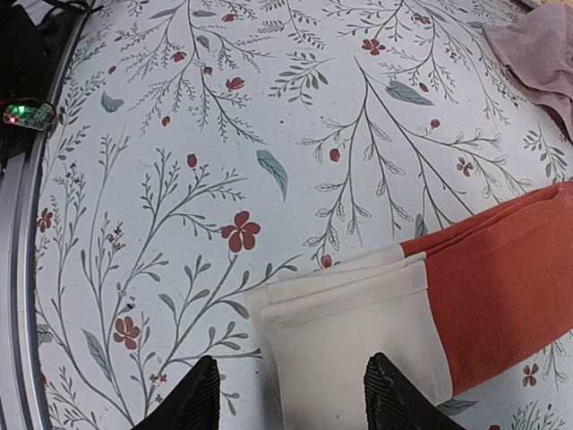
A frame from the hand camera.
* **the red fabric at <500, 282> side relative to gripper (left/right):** right
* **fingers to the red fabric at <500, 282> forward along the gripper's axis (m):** 0.03
